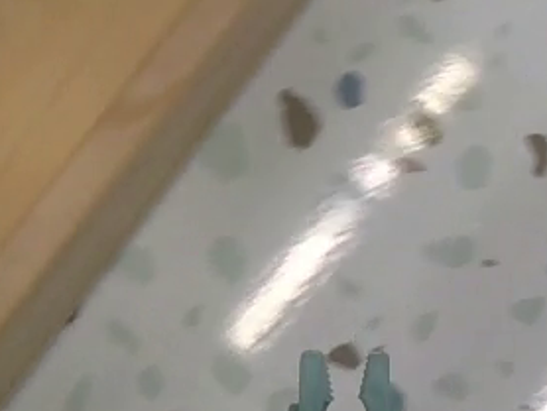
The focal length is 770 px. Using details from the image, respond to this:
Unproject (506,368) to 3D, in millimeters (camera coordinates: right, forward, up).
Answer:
(96, 302, -67)

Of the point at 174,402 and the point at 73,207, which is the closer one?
the point at 73,207

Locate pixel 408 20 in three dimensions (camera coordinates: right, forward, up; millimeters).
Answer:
(58, 337, 79)

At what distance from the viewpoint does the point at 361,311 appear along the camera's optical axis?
31.0 centimetres

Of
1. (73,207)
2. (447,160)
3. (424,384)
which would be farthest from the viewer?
(447,160)

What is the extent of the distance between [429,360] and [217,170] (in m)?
0.117

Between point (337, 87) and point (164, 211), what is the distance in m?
0.088

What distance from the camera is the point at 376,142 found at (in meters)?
0.325

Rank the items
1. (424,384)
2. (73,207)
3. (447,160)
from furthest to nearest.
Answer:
(447,160) → (424,384) → (73,207)

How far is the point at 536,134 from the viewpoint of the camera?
1.062 ft

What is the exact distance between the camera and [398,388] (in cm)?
30.2

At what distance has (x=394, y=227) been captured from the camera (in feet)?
1.040

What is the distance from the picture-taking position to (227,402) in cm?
30.4

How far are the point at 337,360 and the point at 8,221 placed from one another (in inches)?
5.44

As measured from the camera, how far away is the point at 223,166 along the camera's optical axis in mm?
325

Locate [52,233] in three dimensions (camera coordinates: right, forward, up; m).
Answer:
(-0.072, 0.268, -0.010)

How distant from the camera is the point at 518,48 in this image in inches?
13.10

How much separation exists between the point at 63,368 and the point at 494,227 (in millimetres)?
183

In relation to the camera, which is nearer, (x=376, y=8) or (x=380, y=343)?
(x=380, y=343)

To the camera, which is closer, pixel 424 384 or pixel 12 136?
pixel 424 384

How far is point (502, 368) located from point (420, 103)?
118 millimetres

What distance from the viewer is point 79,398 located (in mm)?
307

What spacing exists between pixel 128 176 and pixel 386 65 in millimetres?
120
